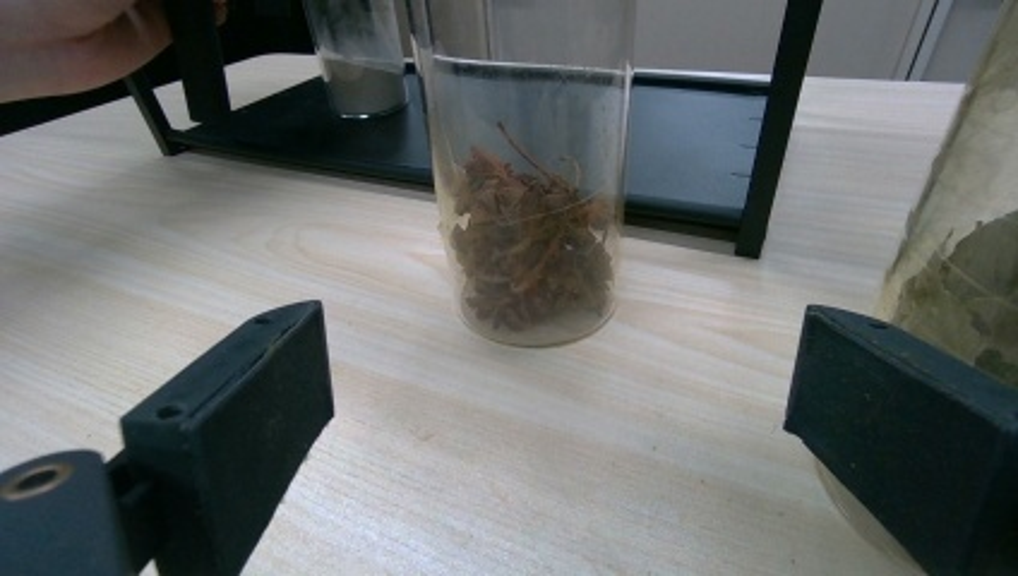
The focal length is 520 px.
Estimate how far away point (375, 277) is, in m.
0.230
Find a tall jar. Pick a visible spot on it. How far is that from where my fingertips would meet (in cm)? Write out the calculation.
Where the fingertips would meet: pixel (549, 318), depth ≈ 11.2 cm
Tall jar: pixel (524, 61), depth ≈ 13.6 cm
Ahead = object depth − fingertip depth = 13.6 − 11.2 = 2.4 cm
Right of the fingertips ≈ -0.5 cm
Down from the fingertips ≈ -6.6 cm
Straight-line distance = √(ahead² + right² + down²) = √(2.4² + (-0.5)² + (-6.6)²) = 7.0 cm
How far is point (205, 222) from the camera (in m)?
0.284
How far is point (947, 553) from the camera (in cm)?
6.5
